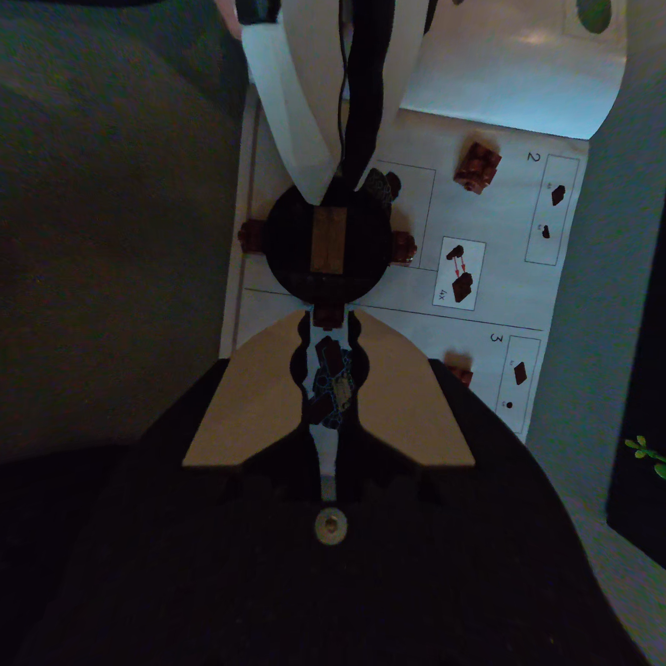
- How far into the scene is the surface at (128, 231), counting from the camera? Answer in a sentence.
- The range from the camera to the surface at (128, 231) is 14.4 cm.
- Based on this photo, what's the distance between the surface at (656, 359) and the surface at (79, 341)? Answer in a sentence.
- The Euclidean distance from the surface at (656, 359) to the surface at (79, 341) measures 30.4 cm.
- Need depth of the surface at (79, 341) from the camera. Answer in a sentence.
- Along the camera's viewing axis, the surface at (79, 341) is 14.8 cm out.
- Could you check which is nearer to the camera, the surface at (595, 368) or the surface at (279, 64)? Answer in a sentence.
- Between the surface at (279, 64) and the surface at (595, 368), the nearer to the camera turns out to be the surface at (279, 64).
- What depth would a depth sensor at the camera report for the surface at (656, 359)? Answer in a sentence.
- In this image, the depth of the surface at (656, 359) is roughly 14.6 cm.
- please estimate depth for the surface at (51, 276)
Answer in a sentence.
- The camera is separated from the surface at (51, 276) by 14.5 cm.
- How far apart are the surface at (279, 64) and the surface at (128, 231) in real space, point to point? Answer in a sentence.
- The segment joining the surface at (279, 64) and the surface at (128, 231) has a length of 11.5 cm.
